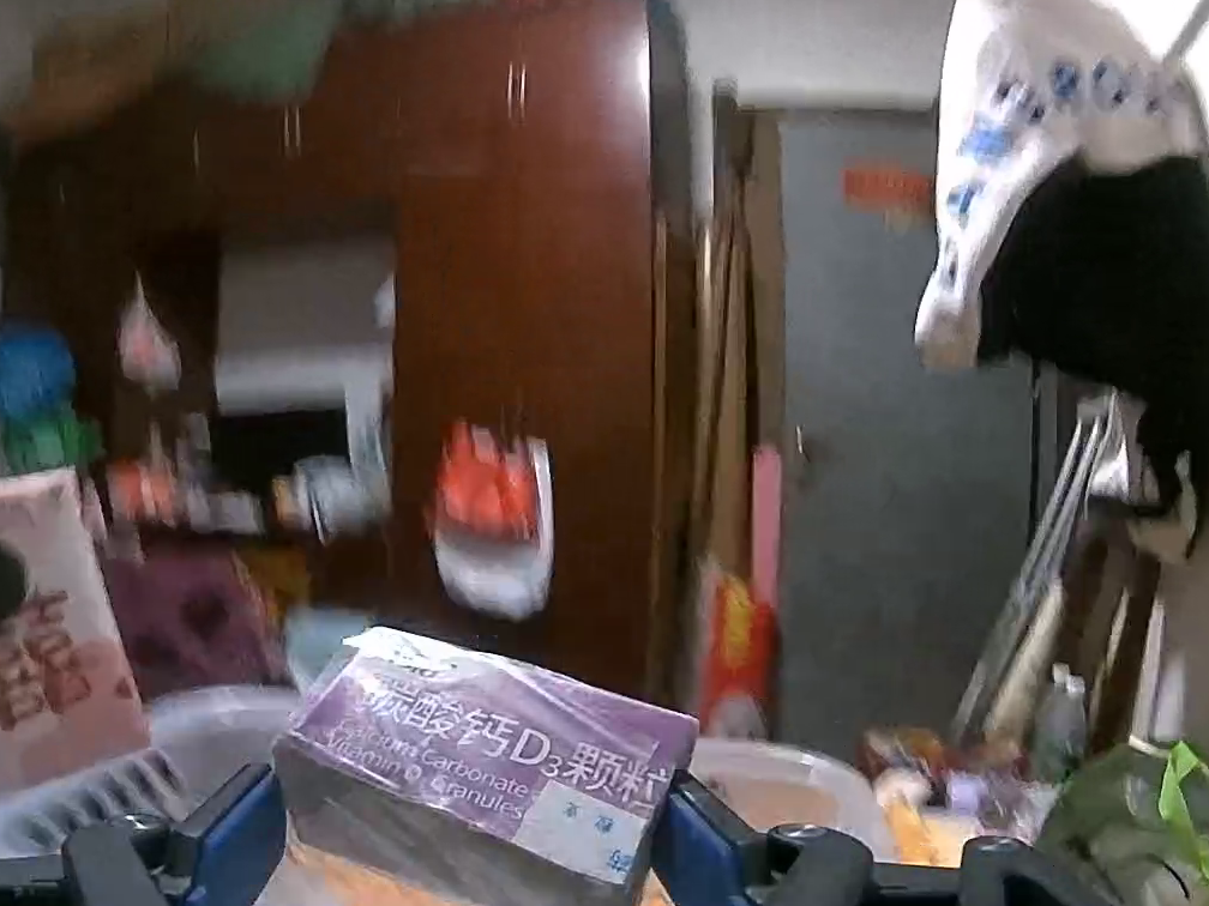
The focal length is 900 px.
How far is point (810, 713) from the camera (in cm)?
247.8
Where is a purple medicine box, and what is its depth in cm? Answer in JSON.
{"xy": [509, 786], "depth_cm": 12.6}
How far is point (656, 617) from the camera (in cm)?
240.7
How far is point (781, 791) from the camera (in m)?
0.335
